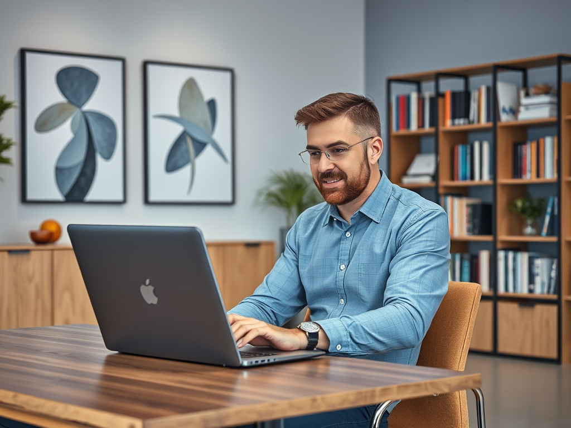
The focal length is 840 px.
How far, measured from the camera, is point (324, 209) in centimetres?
232

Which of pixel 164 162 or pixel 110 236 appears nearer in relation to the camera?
pixel 110 236

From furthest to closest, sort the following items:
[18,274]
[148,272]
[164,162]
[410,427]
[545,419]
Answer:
[164,162] > [18,274] > [545,419] > [410,427] > [148,272]

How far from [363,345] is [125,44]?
4.71m

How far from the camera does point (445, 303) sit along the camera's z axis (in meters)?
2.05

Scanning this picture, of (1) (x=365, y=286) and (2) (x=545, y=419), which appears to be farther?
(2) (x=545, y=419)

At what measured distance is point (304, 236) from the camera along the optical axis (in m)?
2.29

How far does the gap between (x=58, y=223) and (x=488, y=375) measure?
298 centimetres

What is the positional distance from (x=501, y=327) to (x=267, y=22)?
299 cm

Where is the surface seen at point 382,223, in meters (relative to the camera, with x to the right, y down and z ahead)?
(0.24, 0.02, 2.08)

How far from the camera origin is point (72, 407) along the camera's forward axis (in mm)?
1186

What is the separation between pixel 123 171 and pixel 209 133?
765 millimetres

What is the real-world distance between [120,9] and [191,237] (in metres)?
4.95

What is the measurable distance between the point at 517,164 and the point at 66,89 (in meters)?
3.15

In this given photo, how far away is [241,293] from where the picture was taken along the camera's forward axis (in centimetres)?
603

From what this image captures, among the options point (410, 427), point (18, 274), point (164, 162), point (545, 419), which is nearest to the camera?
point (410, 427)

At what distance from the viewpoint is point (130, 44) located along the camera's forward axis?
606cm

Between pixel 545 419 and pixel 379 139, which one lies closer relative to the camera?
pixel 379 139

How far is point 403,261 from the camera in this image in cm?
192

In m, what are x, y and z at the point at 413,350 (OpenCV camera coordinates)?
(0.30, 0.32, 1.99)

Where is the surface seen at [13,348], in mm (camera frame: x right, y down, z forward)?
(-583, 287, 1803)

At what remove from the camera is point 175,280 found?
59.4 inches

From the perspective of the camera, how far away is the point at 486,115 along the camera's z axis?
19.4ft
